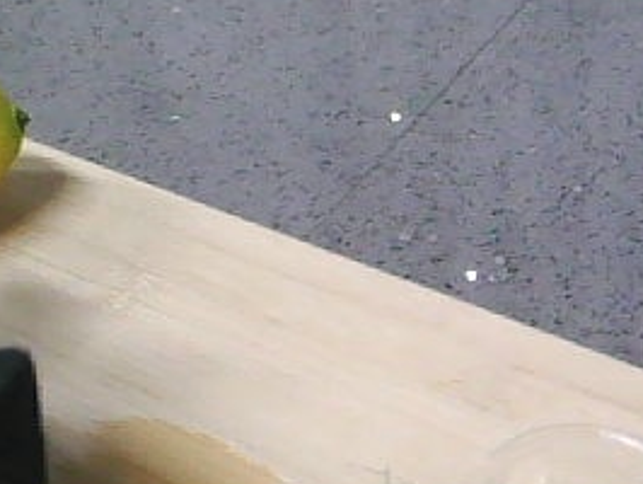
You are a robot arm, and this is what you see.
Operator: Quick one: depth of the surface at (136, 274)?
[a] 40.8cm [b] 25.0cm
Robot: [a] 40.8cm
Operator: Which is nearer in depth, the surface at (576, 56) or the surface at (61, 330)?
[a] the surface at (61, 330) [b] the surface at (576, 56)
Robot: [a] the surface at (61, 330)
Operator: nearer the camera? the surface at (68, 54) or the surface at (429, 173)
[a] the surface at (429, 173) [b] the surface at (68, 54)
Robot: [a] the surface at (429, 173)
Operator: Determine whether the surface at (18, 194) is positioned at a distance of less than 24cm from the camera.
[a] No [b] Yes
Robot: [a] No
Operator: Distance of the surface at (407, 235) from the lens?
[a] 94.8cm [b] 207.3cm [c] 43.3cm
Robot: [c] 43.3cm
